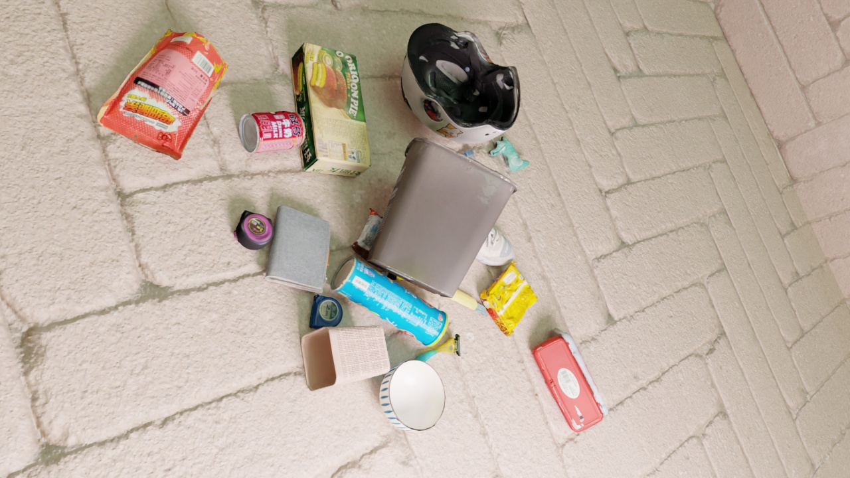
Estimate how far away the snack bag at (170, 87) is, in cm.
95.7
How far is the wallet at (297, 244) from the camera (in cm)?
101.5
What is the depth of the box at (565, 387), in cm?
129.7
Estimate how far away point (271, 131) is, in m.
1.007
